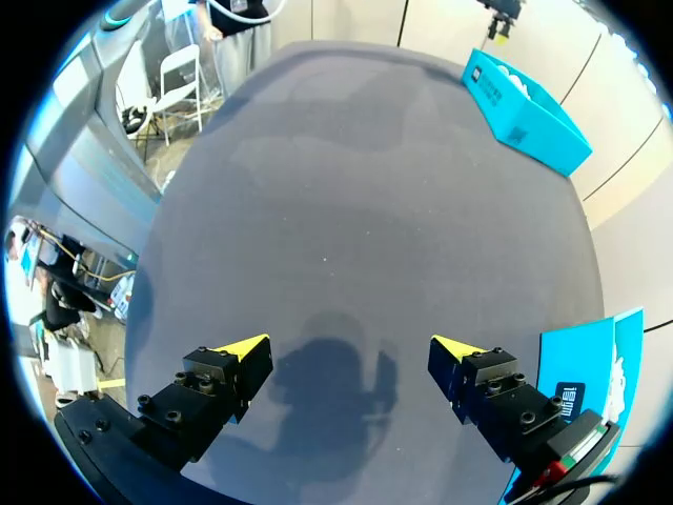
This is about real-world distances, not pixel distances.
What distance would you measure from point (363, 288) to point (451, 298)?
110 millimetres

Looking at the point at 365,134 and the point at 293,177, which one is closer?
the point at 293,177

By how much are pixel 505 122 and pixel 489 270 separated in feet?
1.172

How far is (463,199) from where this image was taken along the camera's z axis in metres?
0.298

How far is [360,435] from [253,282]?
0.704ft

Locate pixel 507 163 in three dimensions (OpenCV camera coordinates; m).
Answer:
(0.326, -0.199, 0.345)

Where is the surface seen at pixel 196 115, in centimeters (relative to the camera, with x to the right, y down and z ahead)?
(-149.2, -138.5, 139.3)

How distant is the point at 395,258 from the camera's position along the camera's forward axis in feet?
0.851

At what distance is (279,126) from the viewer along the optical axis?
1.080 feet

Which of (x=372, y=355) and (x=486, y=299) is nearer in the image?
(x=372, y=355)

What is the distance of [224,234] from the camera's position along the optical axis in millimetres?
257

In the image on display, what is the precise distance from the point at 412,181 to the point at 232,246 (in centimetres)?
26.4

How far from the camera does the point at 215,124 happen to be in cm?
33.3

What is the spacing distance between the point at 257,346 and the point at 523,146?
60.5 cm

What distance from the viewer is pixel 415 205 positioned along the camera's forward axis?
0.287 metres

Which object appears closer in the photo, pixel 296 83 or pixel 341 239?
pixel 341 239

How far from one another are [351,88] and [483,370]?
0.533m

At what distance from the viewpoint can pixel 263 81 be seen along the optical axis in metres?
0.397

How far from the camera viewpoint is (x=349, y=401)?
203mm

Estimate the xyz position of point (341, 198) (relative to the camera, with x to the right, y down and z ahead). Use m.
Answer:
(-0.013, -0.080, 0.283)

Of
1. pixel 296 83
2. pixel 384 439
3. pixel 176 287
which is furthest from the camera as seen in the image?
pixel 296 83

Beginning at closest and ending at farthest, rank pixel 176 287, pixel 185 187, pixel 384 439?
pixel 384 439 < pixel 176 287 < pixel 185 187

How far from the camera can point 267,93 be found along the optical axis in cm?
37.4
